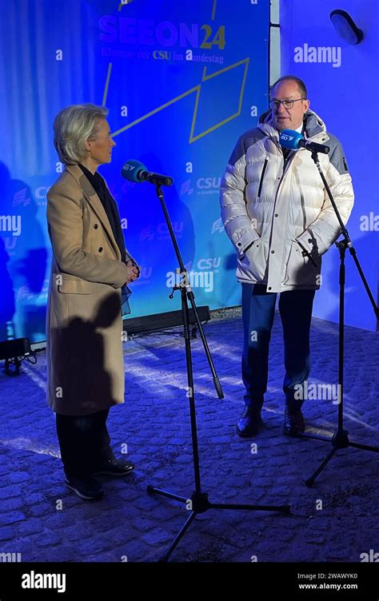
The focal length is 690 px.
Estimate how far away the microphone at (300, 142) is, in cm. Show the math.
Edge pixels: (279, 142), (328, 146)
True size across the view ≈ 27.8 cm
Size in pixels = sqrt((328 - 279)^2 + (146 - 142)^2) = 49 px
Depth = focal length * true size / size in pixels = 690 * 27.8 / 49 = 391.5 cm
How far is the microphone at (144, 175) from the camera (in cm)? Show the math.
Edge pixels: (124, 163), (170, 186)
True size across the view ≈ 25.6 cm
Size in pixels = sqrt((170 - 124)^2 + (186 - 163)^2) = 51 px
Depth = focal length * true size / size in pixels = 690 * 25.6 / 51 = 346.4 cm
